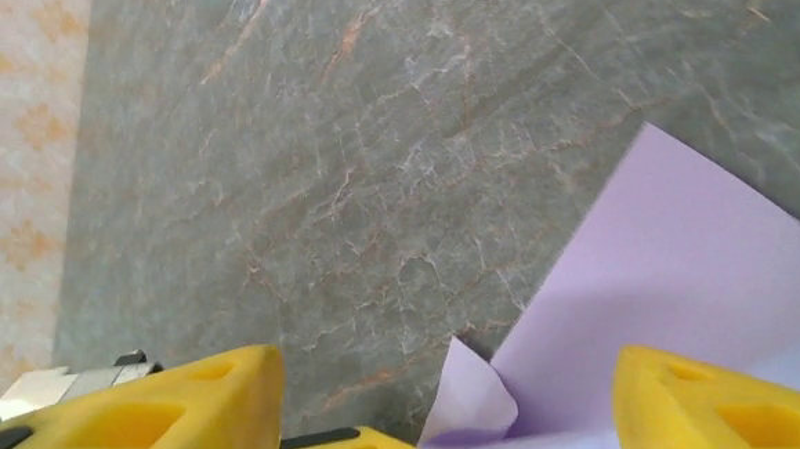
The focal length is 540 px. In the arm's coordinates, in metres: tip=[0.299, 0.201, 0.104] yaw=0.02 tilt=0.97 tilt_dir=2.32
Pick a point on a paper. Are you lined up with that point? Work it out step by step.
Paper: at (683, 261)
Where the gripper would land if lowered straight down: (664, 334)
Offset right in the picture ~ 0.007 m
Offset up in the picture ~ 0.020 m
Picture right, in the arm's axes = (cos(yaw), sin(yaw)) = (cos(0.02), sin(0.02)) = (1.000, 0.020)
Picture up, in the arm's axes = (-sin(yaw), cos(yaw)) = (-0.020, 1.000)
Move = offset right * picture right + offset up * picture up = 0.007 * (1.000, 0.020) + 0.020 * (-0.020, 1.000) = (0.007, 0.020) m
Target = tip + move = (0.299, 0.201) + (0.007, 0.020) = (0.306, 0.221) m
Length of the move = sqrt(0.007**2 + 0.020**2) = 0.021 m
Lined up (within 0.02 m)? 0.021 >= 0.02, so no
